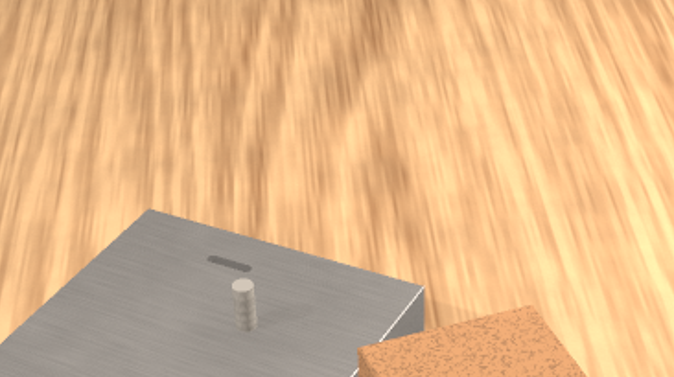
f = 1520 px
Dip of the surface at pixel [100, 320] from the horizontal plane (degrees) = 0
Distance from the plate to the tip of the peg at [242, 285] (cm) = 2.4
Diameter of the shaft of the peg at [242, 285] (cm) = 1.0
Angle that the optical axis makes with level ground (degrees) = 33
